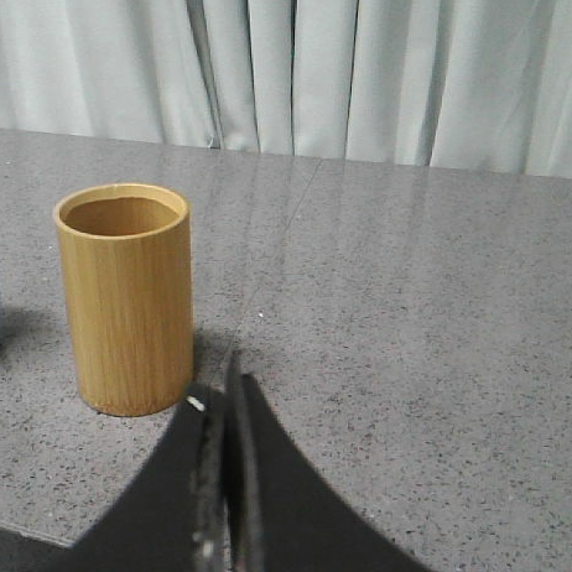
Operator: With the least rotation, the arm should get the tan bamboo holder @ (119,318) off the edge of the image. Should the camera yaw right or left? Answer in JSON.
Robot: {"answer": "right"}
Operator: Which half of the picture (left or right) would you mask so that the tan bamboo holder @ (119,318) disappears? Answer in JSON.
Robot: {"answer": "left"}
